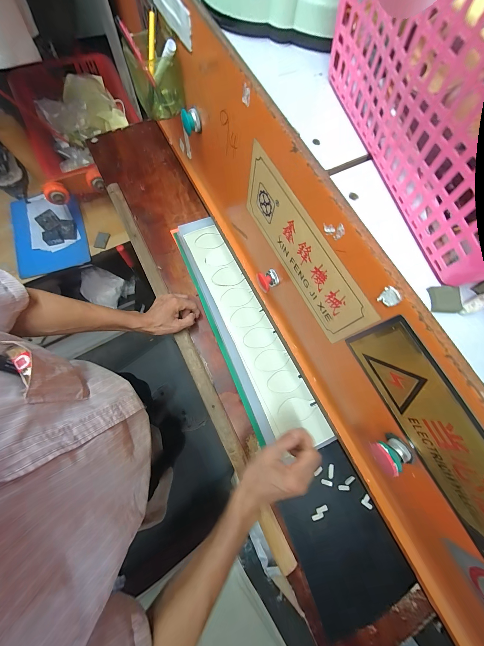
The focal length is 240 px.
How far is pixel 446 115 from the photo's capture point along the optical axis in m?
0.166

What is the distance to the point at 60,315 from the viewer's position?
0.412 m

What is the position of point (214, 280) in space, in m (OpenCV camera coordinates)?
(-0.066, -0.102, 0.583)

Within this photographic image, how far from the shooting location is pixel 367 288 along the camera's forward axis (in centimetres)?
24.2

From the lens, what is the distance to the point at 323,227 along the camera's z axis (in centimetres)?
26.3

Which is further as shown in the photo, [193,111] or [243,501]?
[193,111]

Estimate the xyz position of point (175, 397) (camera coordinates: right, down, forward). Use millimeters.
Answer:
(-374, 423, 1384)

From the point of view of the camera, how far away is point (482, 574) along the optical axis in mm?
280

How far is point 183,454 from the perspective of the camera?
4.384ft

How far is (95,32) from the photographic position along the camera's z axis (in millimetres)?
1011

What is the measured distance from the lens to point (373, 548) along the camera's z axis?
49.0 centimetres

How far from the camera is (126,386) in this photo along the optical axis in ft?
1.361

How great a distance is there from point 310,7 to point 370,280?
0.313 m

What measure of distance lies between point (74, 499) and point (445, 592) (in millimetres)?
589

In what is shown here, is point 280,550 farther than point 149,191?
No

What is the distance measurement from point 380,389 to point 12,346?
43.7 centimetres

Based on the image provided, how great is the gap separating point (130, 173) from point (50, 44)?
3.081ft

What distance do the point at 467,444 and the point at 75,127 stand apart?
4.341ft

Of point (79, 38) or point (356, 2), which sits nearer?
point (356, 2)

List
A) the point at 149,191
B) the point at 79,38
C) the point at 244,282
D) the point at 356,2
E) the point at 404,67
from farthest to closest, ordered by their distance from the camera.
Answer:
the point at 79,38, the point at 149,191, the point at 244,282, the point at 356,2, the point at 404,67

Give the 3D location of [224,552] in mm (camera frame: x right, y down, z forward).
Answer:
(-24, 311, 332)

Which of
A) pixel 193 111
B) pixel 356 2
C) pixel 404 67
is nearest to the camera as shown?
pixel 404 67

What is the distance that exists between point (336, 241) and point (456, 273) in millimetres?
105
